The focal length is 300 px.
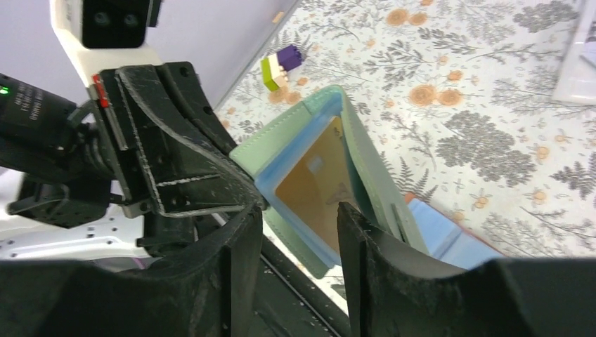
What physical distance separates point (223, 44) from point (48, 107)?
1.801 feet

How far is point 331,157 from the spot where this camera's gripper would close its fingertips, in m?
0.032

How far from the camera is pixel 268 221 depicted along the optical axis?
0.179m

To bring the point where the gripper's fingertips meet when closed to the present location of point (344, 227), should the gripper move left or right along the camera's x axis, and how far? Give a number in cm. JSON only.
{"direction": "right", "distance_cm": 1.9}

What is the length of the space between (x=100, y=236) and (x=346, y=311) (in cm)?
35.0

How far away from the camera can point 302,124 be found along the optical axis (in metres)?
0.165

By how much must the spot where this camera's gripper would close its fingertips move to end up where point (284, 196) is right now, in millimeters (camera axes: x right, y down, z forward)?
(-7, -6, 9)

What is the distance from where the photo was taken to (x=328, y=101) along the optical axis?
0.157 m

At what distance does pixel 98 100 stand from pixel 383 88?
43.3 cm

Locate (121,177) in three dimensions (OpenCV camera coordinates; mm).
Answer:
(-119, 4, 200)

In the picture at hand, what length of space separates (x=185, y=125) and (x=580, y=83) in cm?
44.2

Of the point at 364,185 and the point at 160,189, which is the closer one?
the point at 364,185

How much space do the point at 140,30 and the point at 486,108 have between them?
0.436 m

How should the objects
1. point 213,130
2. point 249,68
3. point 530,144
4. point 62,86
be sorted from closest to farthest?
1. point 213,130
2. point 530,144
3. point 62,86
4. point 249,68

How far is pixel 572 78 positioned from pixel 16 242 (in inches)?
28.25

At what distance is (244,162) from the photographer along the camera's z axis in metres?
0.179

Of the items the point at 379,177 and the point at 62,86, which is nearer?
the point at 379,177

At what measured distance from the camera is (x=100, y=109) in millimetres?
190

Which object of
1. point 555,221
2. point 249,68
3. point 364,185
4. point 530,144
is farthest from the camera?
point 249,68

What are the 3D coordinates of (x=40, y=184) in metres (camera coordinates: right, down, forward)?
(-0.237, 0.012, 0.273)

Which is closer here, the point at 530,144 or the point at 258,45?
the point at 530,144

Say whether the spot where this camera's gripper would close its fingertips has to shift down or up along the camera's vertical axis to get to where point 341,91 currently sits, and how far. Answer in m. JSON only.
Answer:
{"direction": "up", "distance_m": 0.059}

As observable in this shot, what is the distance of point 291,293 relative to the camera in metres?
0.459

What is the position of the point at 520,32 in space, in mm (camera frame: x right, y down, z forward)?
(327, -208, 447)

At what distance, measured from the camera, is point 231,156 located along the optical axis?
0.600 feet

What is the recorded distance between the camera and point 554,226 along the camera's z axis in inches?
13.73

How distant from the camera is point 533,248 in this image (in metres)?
0.350
